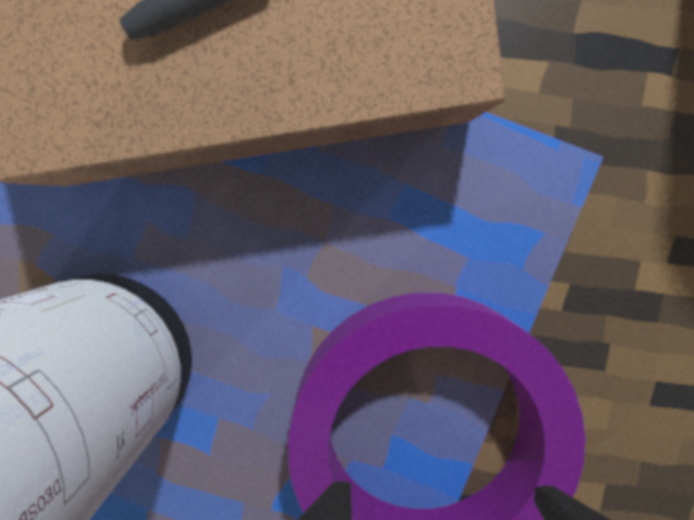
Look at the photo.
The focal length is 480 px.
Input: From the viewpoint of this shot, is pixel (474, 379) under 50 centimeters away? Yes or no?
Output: yes
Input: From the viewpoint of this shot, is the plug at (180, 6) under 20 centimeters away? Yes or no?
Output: yes
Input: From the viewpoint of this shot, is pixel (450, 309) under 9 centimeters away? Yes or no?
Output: no
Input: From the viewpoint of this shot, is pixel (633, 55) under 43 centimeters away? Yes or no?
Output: yes
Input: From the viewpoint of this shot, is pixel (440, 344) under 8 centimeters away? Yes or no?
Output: no
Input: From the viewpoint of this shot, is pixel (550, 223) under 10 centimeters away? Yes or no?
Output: no
